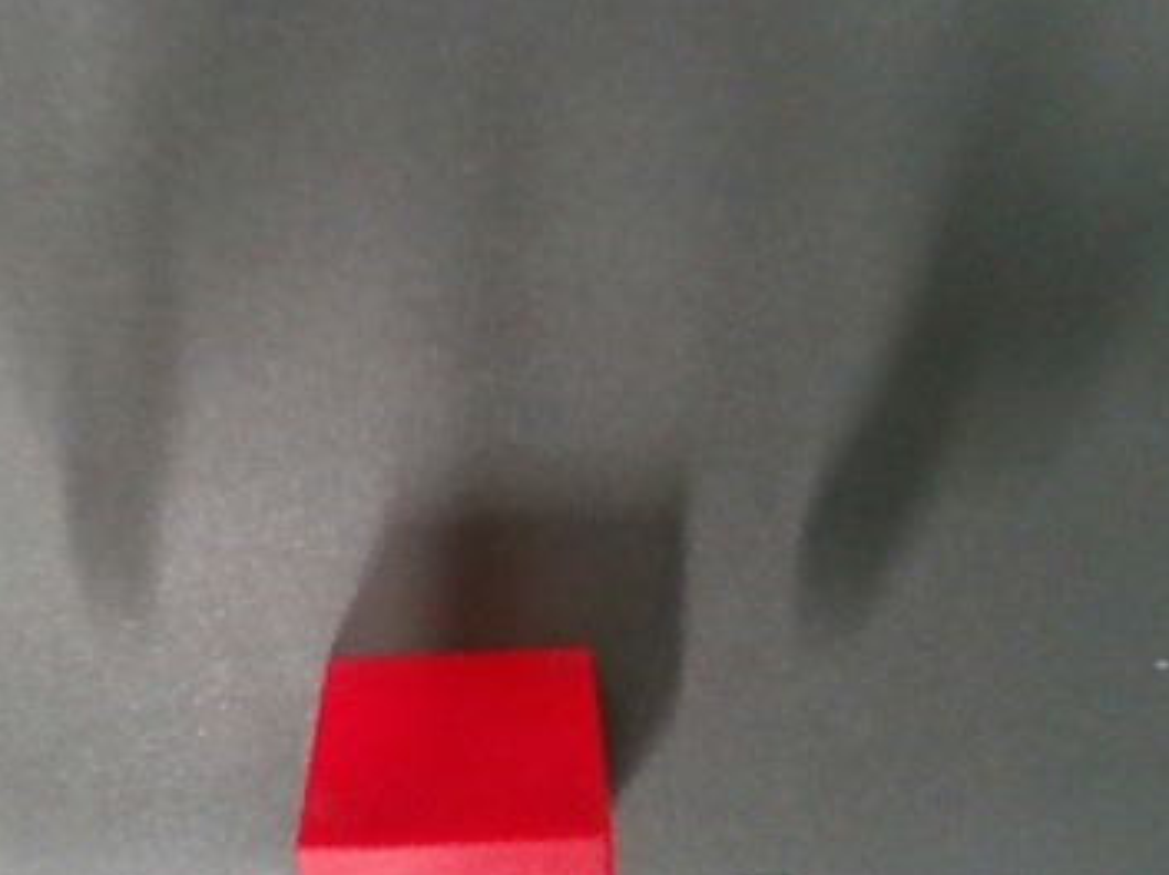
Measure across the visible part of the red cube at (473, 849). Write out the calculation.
Real size ≈ 3.5 cm
Edges: (299, 855), (610, 846)
Size in the image = sqrt((610 - 299)^2 + (855 - 846)^2) = 311 px
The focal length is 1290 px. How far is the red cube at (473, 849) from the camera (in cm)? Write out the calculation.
Distance = focal length * real size / size in the image = 1290 * 3.5 / 311 = 14.5 cm
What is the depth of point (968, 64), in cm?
13.6
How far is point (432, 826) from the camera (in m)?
0.15
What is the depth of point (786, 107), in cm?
13.9
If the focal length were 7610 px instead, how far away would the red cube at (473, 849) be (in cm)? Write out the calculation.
Distance = focal length * real size / size in the image = 7610 * 3.5 / 311 = 85.6 cm
